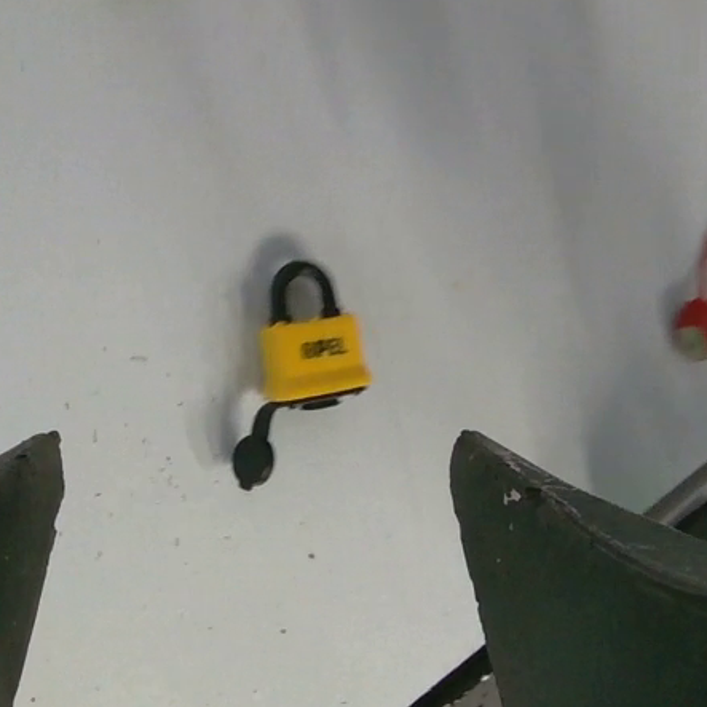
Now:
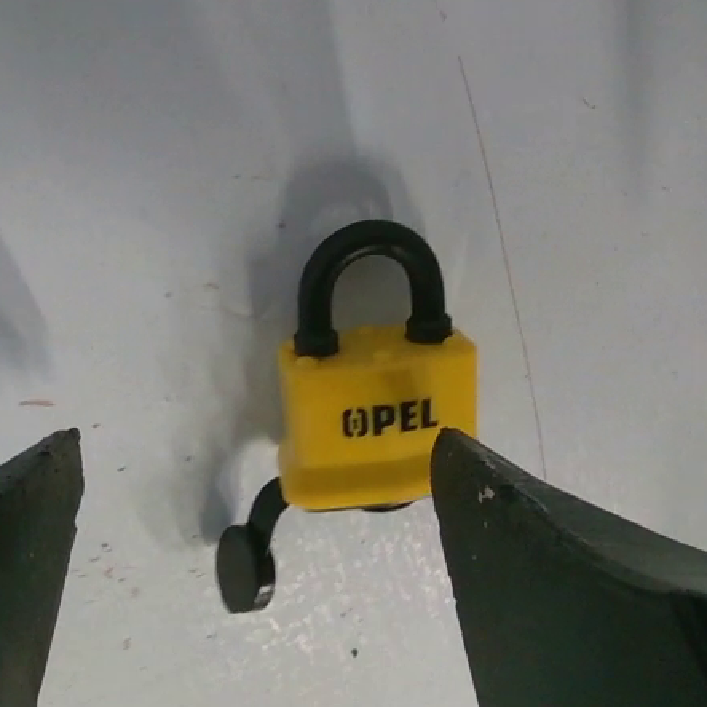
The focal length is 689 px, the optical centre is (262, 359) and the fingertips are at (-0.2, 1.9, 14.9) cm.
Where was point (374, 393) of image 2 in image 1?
[314, 335]
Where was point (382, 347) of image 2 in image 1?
[312, 317]
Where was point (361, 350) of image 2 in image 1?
[303, 319]
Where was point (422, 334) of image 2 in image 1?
[329, 314]
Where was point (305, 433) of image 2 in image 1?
[282, 359]
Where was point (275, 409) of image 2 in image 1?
[258, 366]
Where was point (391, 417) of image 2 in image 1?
[324, 347]
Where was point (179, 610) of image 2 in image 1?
[212, 508]
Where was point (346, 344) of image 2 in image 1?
[295, 319]
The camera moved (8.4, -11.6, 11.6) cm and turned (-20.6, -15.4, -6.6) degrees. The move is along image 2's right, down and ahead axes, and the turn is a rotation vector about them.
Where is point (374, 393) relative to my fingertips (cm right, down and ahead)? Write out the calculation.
Same point in image 1: (314, 335)
Lens distortion: small
With the camera's turn undone = (314, 335) rotated by (20.6, 15.4, 6.6) degrees = (542, 80)
Parallax in y = 80 − 393 = -313 px
Pixels from centre = 80 − 359 = -279 px
Depth = (focal length × move down − pixels from centre × move ahead) ÷ parallax = (689 × (-11.6) − (-279) × 11.6) ÷ (-313) = (-7992.4 − (-3236.4)) ÷ (-313) = -4756 ÷ (-313) = 15.2 cm
Right of the camera = (x − centre x) × depth ÷ focal length = (374 − 262) × 15.2 ÷ 689 = 2.5 cm
Down from the camera = (y − centre y) × depth ÷ focal length = (393 − 359) × 15.2 ÷ 689 = 0.8 cm
Offset = (right, down, depth) − fingertips = (2.5, 0.8, 15.2) − (-0.2, 1.9, 14.9) = (2.7, -1.1, 0.3) cm
Would the fingertips close on that exact spot? maybe
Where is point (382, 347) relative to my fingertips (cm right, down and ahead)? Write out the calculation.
Same point in image 1: (312, 317)
Lens distortion: small
With the camera's turn undone = (312, 317) rotated by (20.6, 15.4, 6.6) degrees = (544, 58)
Parallax in y = 58 − 347 = -289 px
Pixels from centre = 58 − 359 = -301 px
Depth = (focal length × move down − pixels from centre × move ahead) ÷ parallax = (689 × (-11.6) − (-301) × 11.6) ÷ (-289) = (-7992.4 − (-3491.6)) ÷ (-289) = -4500.8 ÷ (-289) = 15.6 cm
Right of the camera = (x − centre x) × depth ÷ focal length = (382 − 262) × 15.6 ÷ 689 = 2.7 cm
Down from the camera = (y − centre y) × depth ÷ focal length = (347 − 359) × 15.6 ÷ 689 = -0.3 cm
Offset = (right, down, depth) − fingertips = (2.7, -0.3, 15.6) − (-0.2, 1.9, 14.9) = (2.9, -2.2, 0.7) cm
Would the fingertips close on that exact spot? no
